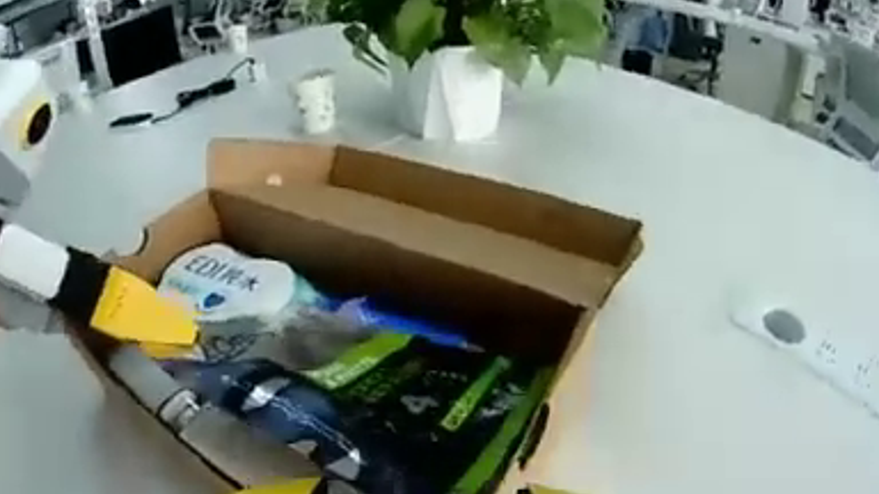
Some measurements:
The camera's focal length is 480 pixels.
The physical width of the white pot at pixel (447,97) comes out to 0.135 meters.
Of the white power strip and the white pot at pixel (447,97), nearest the camera position is the white power strip.
The scene depth at the brown cardboard shoe box is 0.299 meters.
